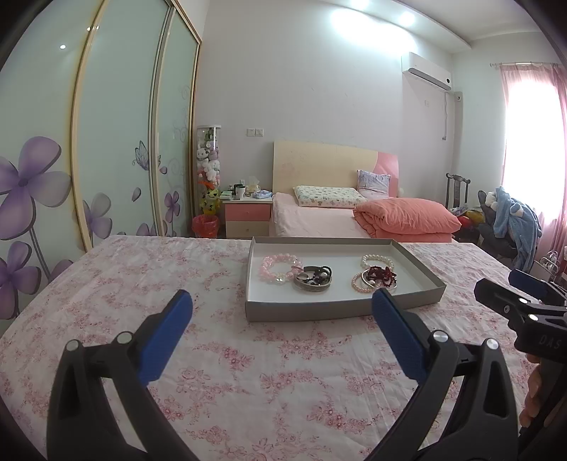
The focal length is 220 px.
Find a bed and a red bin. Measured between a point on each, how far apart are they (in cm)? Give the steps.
Bed: pixel (319, 216), depth ≈ 168.6 cm
Red bin: pixel (205, 227), depth ≈ 192.4 cm
Difference across the image ≈ 100.4 cm
Depth difference = 192.4 - 168.6 = 23.8 cm
Distance = √(difference across the image² + depth difference²) = √(100.4² + 23.8²) = 103.2 cm
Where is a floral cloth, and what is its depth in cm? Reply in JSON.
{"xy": [247, 373], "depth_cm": 19.2}
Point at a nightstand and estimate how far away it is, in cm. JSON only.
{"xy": [246, 216], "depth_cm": 204.6}
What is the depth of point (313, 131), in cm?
215.4
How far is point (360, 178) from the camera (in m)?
2.205
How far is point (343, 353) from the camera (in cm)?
22.1
